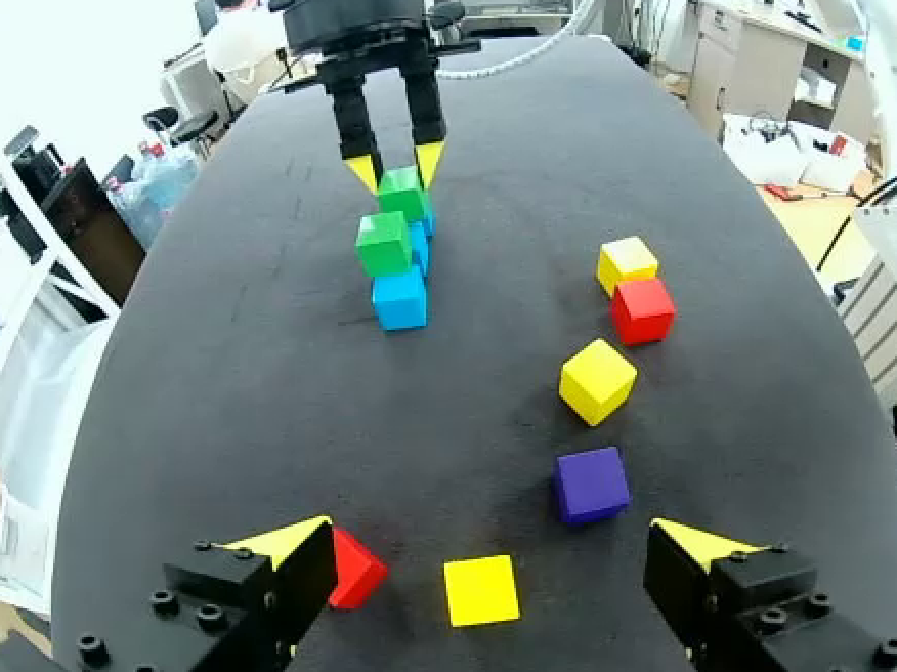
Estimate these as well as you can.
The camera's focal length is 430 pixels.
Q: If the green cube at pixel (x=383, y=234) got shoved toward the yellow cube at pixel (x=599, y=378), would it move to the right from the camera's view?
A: yes
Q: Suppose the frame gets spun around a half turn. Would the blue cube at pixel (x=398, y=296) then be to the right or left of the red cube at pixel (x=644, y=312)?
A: right
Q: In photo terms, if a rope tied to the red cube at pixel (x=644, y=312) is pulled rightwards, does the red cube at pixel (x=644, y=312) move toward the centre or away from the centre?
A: away from the centre
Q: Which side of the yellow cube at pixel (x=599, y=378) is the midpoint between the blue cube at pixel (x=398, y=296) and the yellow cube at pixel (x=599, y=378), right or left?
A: left
